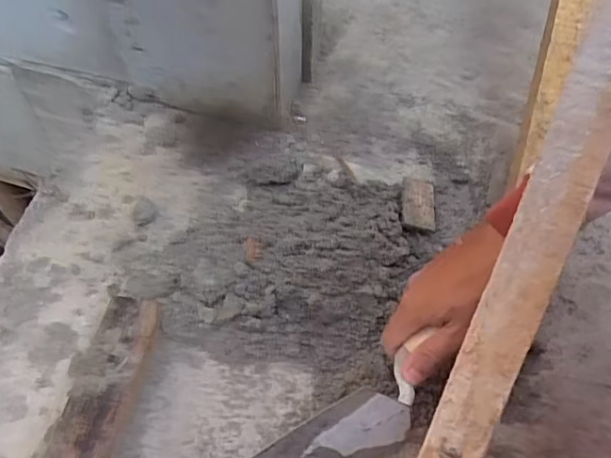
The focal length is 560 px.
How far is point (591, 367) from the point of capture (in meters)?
0.546

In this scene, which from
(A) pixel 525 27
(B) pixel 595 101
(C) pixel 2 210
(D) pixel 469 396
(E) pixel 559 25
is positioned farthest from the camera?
(C) pixel 2 210

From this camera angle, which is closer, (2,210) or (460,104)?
(460,104)

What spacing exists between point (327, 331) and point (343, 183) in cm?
16.9

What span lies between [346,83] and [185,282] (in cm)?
34.9

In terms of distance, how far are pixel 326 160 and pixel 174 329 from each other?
25.4 centimetres

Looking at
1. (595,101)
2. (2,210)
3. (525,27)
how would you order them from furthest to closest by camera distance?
(2,210)
(525,27)
(595,101)

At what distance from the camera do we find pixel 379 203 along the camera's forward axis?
24.20 inches

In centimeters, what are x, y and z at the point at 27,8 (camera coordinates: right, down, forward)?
(-32.1, -25.5, 64.3)

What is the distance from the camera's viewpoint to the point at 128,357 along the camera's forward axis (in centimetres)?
51.6

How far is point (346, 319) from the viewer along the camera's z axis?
55.0cm

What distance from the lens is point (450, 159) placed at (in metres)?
0.671

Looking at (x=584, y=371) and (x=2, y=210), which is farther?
(x=2, y=210)

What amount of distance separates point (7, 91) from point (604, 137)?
75.8cm

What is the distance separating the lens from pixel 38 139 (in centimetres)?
86.0

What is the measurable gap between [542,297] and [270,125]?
0.435m

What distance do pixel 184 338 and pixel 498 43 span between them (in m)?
0.572

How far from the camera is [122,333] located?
52.6 cm

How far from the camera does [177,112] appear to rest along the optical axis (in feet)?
2.302

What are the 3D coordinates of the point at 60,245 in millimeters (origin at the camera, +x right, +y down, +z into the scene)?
(-268, 18, 612)

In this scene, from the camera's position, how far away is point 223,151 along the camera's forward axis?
0.668 metres

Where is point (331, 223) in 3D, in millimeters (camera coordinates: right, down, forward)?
(27, -6, 573)

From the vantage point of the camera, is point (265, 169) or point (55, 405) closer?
point (55, 405)
